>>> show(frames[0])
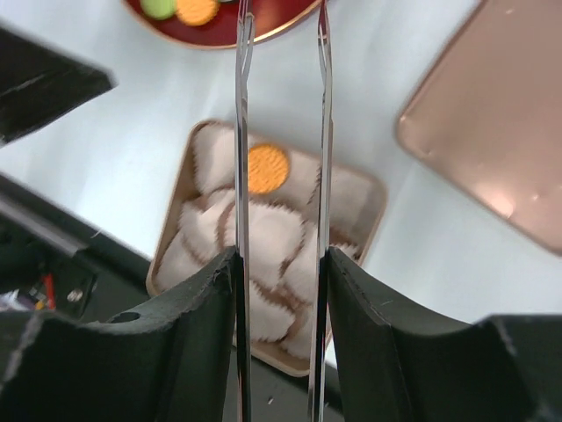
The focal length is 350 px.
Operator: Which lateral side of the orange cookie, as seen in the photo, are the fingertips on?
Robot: Right.
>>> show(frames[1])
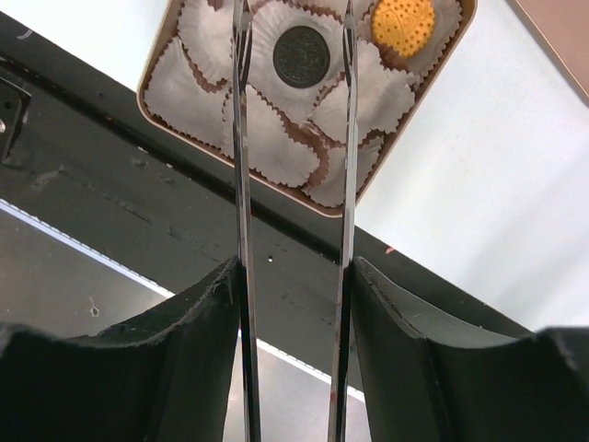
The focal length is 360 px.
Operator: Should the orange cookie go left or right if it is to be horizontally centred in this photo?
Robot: Left.
